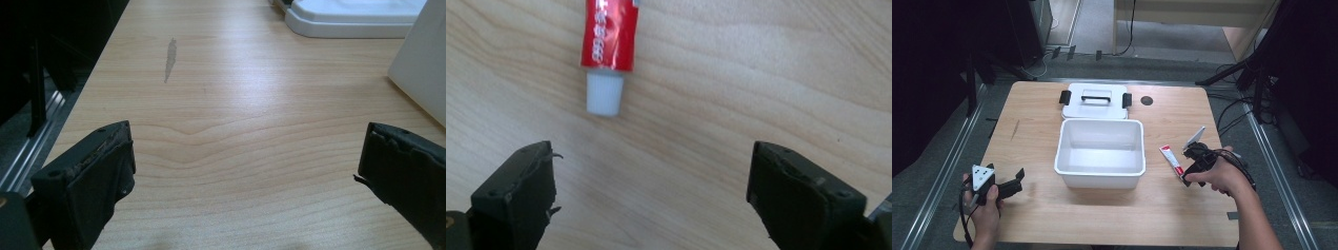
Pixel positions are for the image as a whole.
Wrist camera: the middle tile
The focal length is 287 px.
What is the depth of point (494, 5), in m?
0.12
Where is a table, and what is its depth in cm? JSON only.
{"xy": [744, 85], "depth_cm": 12.9}
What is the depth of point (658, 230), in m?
0.15
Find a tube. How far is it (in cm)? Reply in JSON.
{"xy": [610, 42], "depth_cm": 10.3}
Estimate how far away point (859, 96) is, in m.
0.13
